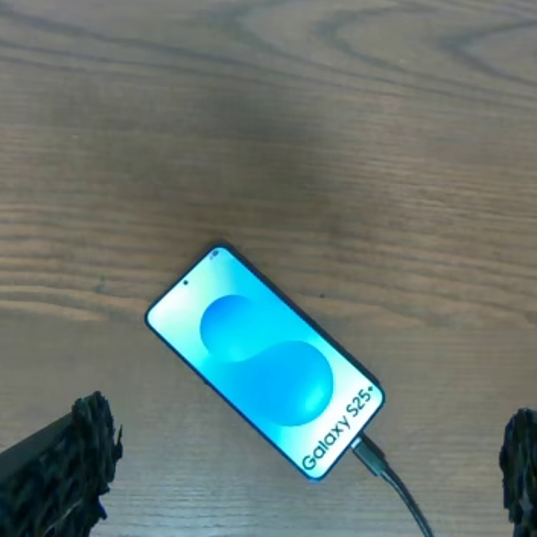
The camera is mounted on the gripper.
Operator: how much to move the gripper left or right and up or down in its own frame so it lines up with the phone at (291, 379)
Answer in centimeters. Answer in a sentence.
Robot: The gripper should go 1.2 centimetres to the left and 13.9 centimetres down.
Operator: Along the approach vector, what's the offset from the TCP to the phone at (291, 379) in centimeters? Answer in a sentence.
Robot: The phone at (291, 379) is 18.7 centimetres ahead.
